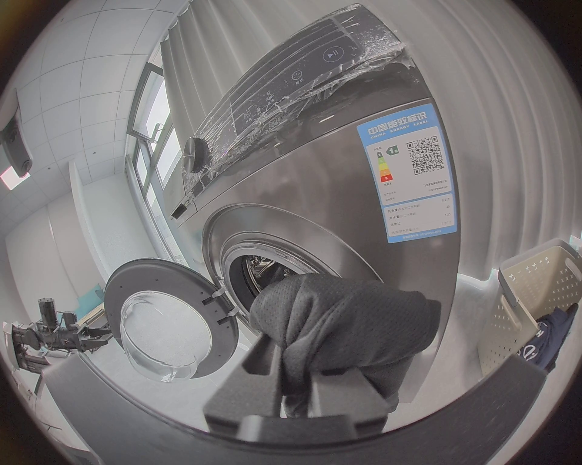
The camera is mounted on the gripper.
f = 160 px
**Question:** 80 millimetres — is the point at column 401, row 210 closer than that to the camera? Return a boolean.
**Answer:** False

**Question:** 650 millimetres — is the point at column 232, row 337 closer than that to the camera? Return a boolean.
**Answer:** True

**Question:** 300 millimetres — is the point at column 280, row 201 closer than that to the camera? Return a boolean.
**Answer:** True

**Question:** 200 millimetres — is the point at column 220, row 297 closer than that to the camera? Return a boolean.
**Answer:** False

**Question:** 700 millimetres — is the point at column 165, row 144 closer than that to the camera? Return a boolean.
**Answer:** False

